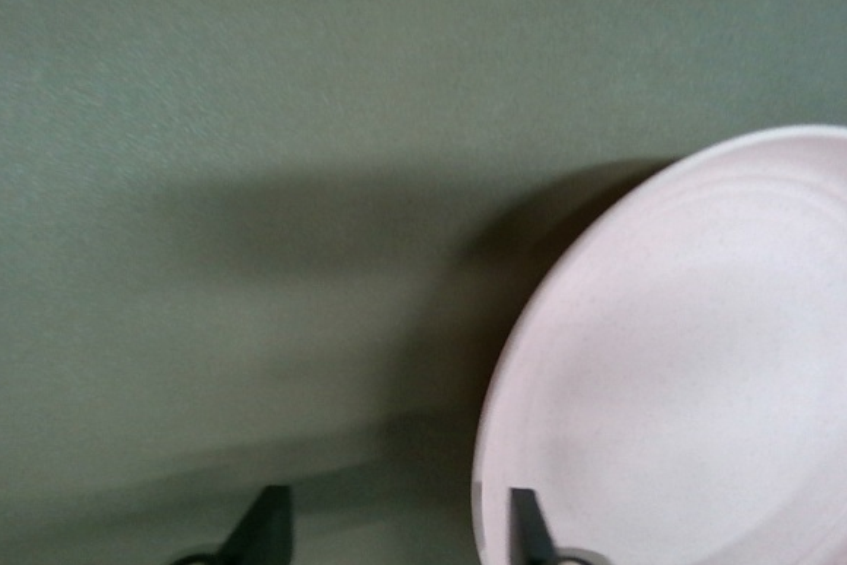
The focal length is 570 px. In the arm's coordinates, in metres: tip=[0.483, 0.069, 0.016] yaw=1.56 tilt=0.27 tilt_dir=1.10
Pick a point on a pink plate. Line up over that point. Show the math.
Pink plate: pixel (707, 389)
Where the gripper would land: (386, 498)
Offset right in the picture ≈ 0.118 m
Offset up in the picture ≈ 0.027 m
Picture right, in the arm's axes = (cos(yaw), sin(yaw)) = (cos(1.56), sin(1.56)) = (0.011, 1.000)
Picture up, in the arm's axes = (-sin(yaw), cos(yaw)) = (-1.000, 0.011)
Move = offset right * picture right + offset up * picture up = 0.118 * (0.011, 1.000) + 0.027 * (-1.000, 0.011) = (-0.026, 0.118) m
New position = tip + move = (0.483, 0.069) + (-0.026, 0.118) = (0.457, 0.187) m
Distance to move = sqrt((-0.026)^2 + 0.118^2) = 0.121 m
Lined up before the move (within 0.02 m)? 0.121 >= 0.02, so no
